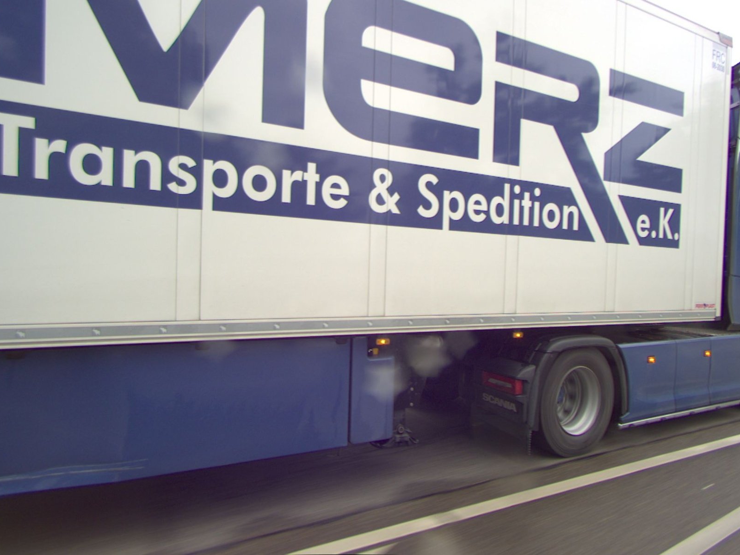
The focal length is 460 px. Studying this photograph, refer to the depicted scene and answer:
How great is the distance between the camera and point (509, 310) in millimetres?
3618

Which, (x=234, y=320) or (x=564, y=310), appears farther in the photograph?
(x=564, y=310)

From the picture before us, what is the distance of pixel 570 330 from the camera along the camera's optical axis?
13.0 ft

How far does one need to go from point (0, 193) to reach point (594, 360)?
175 inches

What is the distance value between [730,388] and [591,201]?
10.8ft

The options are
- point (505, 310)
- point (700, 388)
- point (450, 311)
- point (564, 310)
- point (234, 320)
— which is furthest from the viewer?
point (700, 388)

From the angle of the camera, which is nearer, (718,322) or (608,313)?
(608,313)

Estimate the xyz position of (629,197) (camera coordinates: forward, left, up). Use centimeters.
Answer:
(431, -237, 70)

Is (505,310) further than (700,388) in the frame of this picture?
No

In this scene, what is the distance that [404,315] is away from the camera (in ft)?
10.3

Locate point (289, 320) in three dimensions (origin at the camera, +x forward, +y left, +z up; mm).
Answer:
(2749, 494, -253)

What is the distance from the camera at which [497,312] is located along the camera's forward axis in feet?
11.7

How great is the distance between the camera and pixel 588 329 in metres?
4.20

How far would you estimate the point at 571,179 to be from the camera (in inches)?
154

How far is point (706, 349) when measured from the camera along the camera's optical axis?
5.20 meters

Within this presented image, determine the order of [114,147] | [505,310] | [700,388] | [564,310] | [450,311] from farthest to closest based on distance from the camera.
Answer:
[700,388]
[564,310]
[505,310]
[450,311]
[114,147]

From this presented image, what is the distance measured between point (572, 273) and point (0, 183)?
13.0ft

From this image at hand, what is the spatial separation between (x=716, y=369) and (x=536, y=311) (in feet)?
9.89

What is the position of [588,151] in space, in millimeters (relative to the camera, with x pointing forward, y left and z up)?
(4006, -1862, 1036)

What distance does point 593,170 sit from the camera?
403cm

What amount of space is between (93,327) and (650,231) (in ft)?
15.3

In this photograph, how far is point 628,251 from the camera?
14.2 feet

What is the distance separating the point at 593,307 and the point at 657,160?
5.15 feet
